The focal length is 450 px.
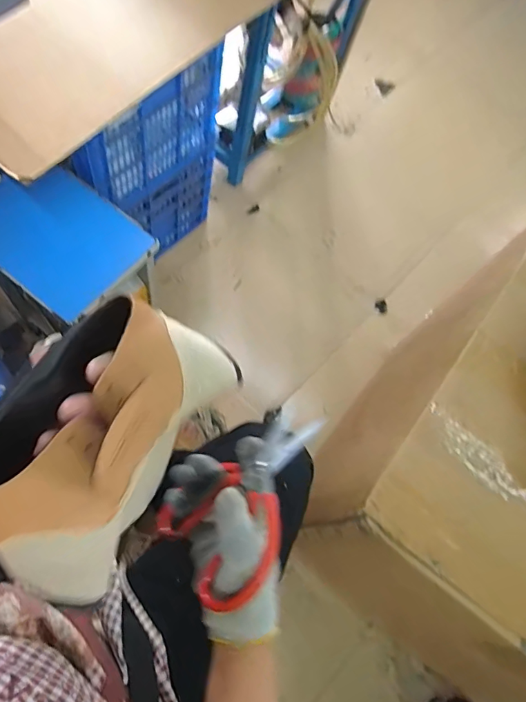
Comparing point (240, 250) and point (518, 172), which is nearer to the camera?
point (240, 250)

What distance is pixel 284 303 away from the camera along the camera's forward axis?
1330mm

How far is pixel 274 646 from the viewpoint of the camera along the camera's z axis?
1.005 meters

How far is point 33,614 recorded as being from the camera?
348mm

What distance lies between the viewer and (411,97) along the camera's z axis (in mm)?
1763

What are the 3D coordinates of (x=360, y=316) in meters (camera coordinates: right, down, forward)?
(0.263, -0.090, 1.355)

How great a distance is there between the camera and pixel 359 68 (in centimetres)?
176.0

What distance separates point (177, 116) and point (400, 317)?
2.607 feet

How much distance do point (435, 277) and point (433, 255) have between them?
0.085 meters

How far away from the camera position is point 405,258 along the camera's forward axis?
1486 millimetres

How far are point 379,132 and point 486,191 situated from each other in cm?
40.4

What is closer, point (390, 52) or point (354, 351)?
point (354, 351)

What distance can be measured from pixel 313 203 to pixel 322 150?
0.715 feet

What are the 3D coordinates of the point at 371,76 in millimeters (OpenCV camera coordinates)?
(361, -966, 1765)

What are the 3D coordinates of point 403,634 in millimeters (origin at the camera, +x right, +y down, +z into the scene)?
(271, 569, 902)

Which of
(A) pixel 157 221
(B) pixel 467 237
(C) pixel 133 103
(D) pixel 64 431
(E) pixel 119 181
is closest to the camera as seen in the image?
(D) pixel 64 431

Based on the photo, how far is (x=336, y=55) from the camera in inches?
55.83

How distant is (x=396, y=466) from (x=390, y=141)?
1.426 meters

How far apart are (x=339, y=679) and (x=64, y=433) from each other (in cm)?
104.7

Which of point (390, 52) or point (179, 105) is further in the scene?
point (390, 52)

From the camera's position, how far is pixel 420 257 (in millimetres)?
1487

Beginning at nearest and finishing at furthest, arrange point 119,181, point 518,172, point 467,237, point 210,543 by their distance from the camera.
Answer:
point 210,543, point 119,181, point 467,237, point 518,172

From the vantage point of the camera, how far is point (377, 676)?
97.8cm
